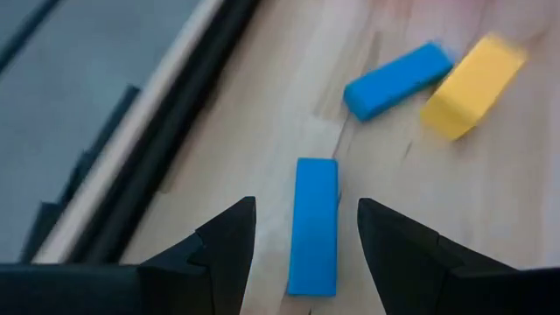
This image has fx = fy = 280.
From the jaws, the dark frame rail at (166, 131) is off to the left as seen in the photo.
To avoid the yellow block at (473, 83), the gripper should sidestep left.
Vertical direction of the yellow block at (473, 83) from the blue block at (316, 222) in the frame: up
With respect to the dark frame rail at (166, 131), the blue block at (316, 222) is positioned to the right in the frame.
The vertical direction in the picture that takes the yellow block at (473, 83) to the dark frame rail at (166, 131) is down.
